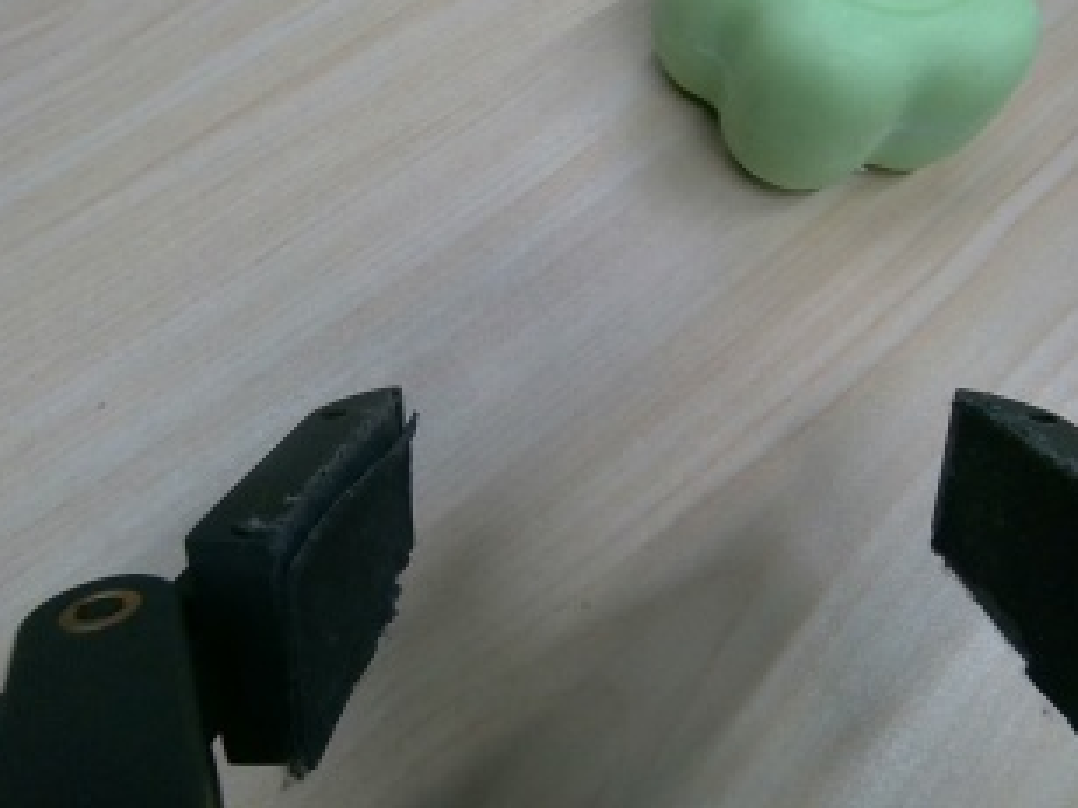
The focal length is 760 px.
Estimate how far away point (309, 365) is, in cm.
12.7
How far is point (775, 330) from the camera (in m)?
0.137
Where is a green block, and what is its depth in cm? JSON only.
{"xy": [845, 64], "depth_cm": 11.6}
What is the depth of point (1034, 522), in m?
0.078
